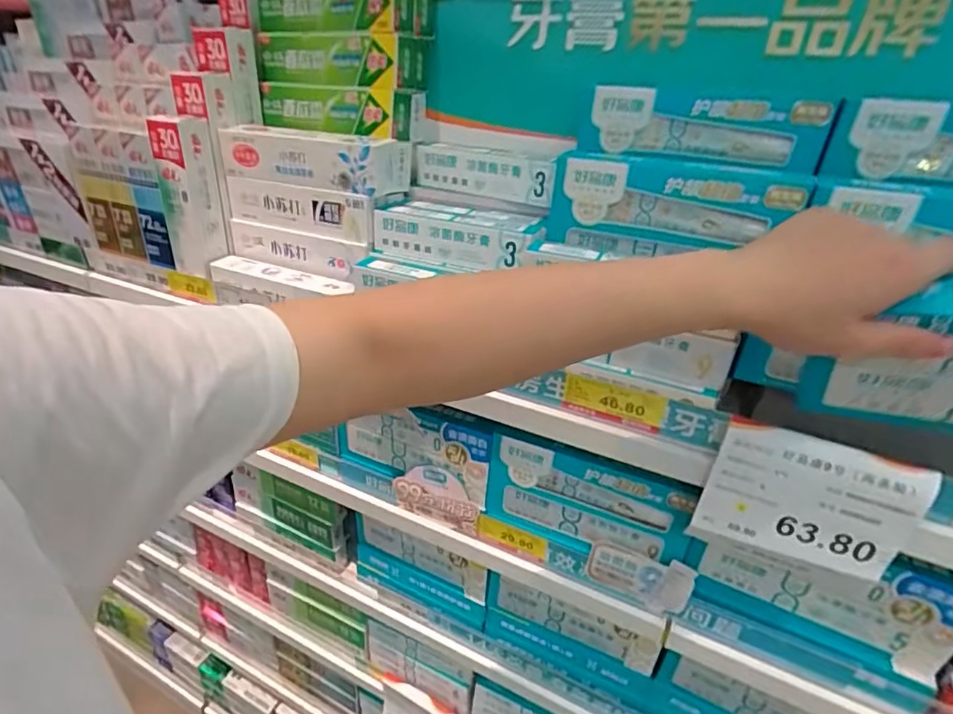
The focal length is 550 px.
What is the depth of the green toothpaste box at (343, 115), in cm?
72.5
